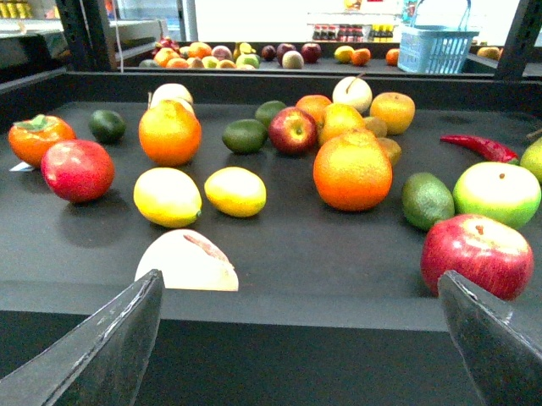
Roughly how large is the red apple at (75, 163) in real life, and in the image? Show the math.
Real span ≈ 8.2 cm
Endpoints: (68, 141), (88, 202)
Span in the image = √((88 - 68)² + (202 - 141)²) = 64 px
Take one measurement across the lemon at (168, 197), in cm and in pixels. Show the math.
Real span ≈ 7.7 cm
Endpoints: (133, 197), (201, 197)
Span in the image = 201 - 133 = 68 px
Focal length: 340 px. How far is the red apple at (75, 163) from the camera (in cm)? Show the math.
Depth = focal length · real span / span in the image = 340 · 8.2 / 64 = 43.6 cm
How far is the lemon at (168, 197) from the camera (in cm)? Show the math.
Depth = focal length · real span / span in the image = 340 · 7.7 / 68 = 38.5 cm
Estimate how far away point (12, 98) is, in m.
0.702
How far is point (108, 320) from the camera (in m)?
0.074
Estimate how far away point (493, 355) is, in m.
0.079
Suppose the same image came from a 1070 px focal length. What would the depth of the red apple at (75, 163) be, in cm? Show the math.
Depth = focal length · real span / span in the image = 1070 · 8.2 / 64 = 137.1 cm
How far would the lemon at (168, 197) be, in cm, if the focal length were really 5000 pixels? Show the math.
Depth = focal length · real span / span in the image = 5000 · 7.7 / 68 = 566.2 cm
